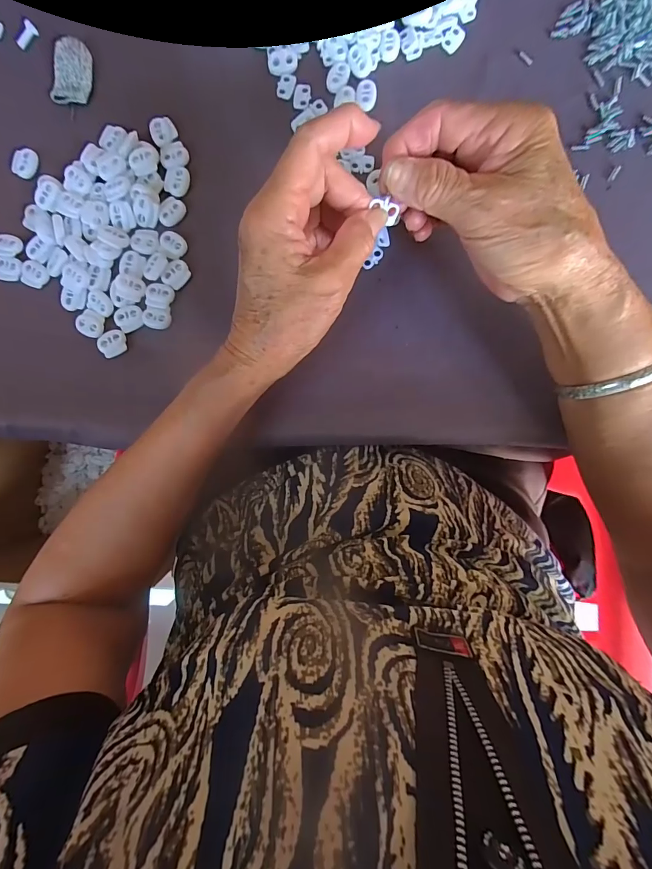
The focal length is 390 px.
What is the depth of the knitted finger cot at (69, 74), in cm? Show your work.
Edges: (73, 36), (67, 105)
Real size ≈ 5.4 cm
Size in the image = √((73 - 67)² + (105 - 36)²) = 69 px
Distance from the camera = focal length · real size / size in the image = 390 · 5.4 / 69 = 30.5 cm
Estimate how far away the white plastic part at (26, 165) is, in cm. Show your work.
Edges: (25, 147), (25, 180)
Real size ≈ 2.6 cm
Size in the image = 180 - 147 = 33 px
Distance from the camera = focal length · real size / size in the image = 390 · 2.6 / 33 = 30.7 cm
